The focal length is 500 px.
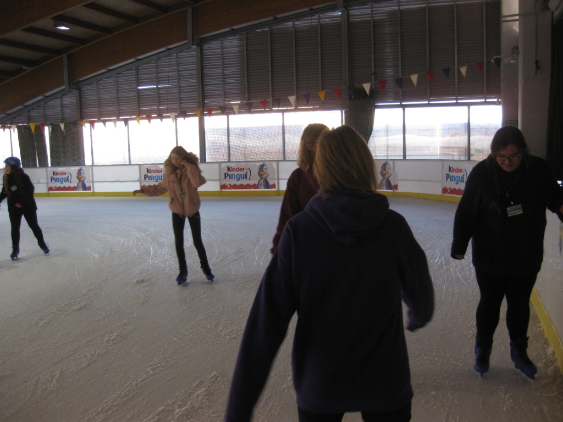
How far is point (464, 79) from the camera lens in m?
13.4

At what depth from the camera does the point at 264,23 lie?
1485cm

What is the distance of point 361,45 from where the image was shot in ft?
46.1

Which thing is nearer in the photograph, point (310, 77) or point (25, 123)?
point (310, 77)

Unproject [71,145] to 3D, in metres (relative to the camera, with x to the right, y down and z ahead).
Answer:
(-7.44, -2.33, 17.59)

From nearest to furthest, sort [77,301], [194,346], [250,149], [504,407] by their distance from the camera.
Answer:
[504,407] < [194,346] < [77,301] < [250,149]

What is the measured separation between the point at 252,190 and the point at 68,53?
8313 millimetres

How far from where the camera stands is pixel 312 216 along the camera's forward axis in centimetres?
123

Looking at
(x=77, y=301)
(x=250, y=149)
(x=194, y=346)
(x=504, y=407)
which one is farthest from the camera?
(x=250, y=149)

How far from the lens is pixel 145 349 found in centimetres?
315

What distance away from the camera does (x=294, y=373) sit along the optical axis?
51.8 inches

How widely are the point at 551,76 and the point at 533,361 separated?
350 centimetres

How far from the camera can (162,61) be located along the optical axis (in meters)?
16.2

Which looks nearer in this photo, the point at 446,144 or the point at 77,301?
the point at 77,301

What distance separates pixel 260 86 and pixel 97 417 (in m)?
13.8

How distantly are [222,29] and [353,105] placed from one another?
454 cm

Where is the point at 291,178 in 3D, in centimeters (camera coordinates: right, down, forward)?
(5, -17, 263)

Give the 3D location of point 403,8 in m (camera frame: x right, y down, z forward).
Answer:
(3.36, -5.56, 13.62)

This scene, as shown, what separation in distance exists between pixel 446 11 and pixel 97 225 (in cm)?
1050

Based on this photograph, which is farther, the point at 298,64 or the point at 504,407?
the point at 298,64

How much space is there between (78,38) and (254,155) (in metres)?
6.95

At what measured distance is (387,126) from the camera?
14.3 metres

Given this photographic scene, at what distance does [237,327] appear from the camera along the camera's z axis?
3.52 metres
